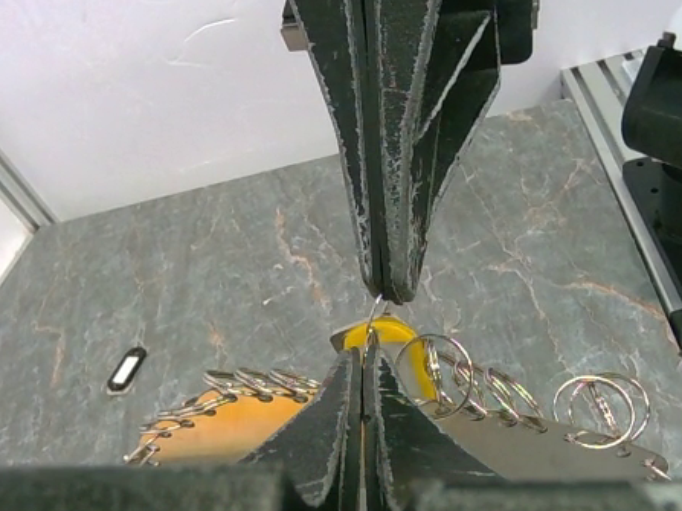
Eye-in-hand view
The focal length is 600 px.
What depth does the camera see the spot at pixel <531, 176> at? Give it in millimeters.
571mm
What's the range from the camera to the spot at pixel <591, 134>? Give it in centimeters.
58.8cm
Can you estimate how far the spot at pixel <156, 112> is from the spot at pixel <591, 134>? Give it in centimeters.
50.7cm
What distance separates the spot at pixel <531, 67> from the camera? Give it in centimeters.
69.4cm
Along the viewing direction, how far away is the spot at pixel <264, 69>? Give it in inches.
28.0in
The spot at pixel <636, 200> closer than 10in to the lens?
no
